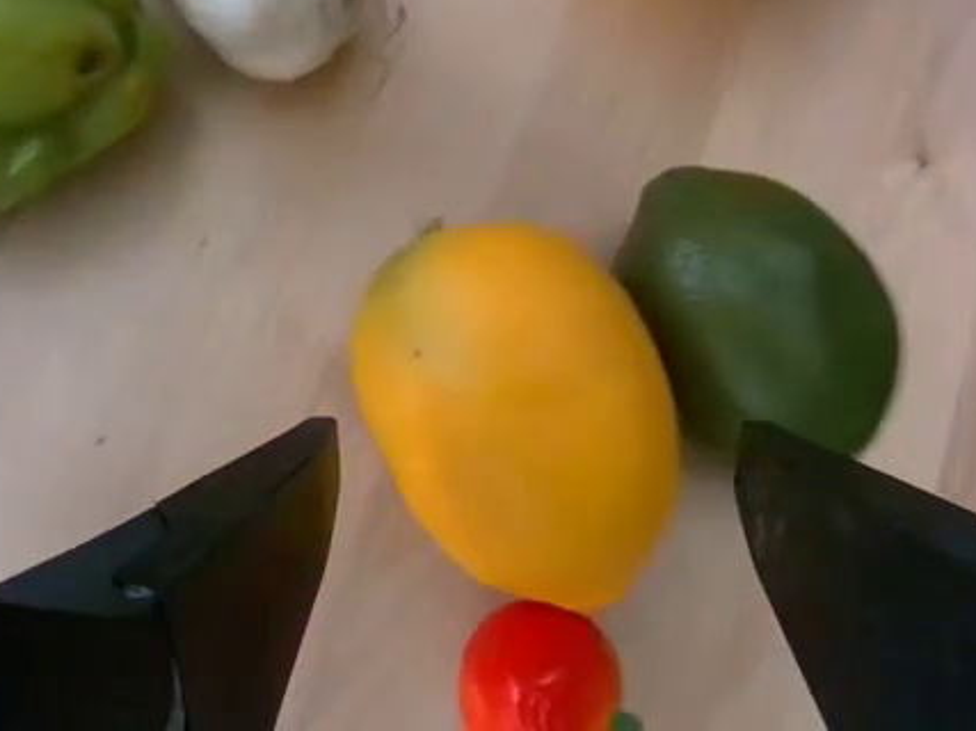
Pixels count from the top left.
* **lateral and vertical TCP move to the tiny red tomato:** Right: 7 mm, down: 53 mm.
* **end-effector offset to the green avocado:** Right: 49 mm, up: 7 mm, forward: 34 mm.
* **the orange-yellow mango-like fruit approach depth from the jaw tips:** 11 mm.
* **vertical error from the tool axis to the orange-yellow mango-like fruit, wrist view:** Up: 2 mm.
